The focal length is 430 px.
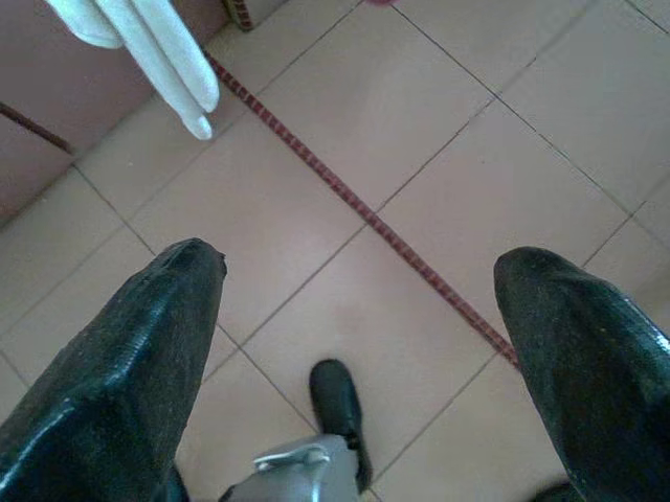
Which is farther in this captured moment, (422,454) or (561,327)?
(422,454)

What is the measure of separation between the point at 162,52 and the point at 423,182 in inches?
17.46

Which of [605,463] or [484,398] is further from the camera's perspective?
[484,398]

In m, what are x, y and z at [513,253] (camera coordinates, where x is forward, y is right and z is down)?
(0.094, 0.041, 0.002)

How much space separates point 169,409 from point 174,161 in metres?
0.768

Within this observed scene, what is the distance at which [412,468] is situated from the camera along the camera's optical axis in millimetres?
660

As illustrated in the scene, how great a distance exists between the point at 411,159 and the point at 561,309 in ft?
2.244

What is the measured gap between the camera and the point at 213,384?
0.701 metres

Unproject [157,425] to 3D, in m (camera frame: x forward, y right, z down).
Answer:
(0.067, -0.028, 0.029)

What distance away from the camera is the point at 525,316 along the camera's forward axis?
86 millimetres

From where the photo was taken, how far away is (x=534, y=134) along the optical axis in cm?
73.5

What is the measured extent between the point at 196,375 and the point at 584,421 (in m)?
0.071

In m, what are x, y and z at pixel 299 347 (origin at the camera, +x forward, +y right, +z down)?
(0.703, -0.056, 0.172)

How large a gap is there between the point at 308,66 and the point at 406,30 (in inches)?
7.67

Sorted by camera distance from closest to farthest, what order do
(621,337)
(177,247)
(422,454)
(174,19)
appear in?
(621,337)
(177,247)
(174,19)
(422,454)

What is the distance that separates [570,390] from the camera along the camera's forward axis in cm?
7.1

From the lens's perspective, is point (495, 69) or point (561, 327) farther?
point (495, 69)

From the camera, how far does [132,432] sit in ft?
0.199

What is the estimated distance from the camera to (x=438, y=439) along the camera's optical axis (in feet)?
2.178

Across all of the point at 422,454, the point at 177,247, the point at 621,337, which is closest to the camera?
the point at 621,337

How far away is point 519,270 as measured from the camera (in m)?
0.089

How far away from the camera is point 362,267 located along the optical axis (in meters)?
0.715

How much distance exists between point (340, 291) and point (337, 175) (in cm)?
20.3
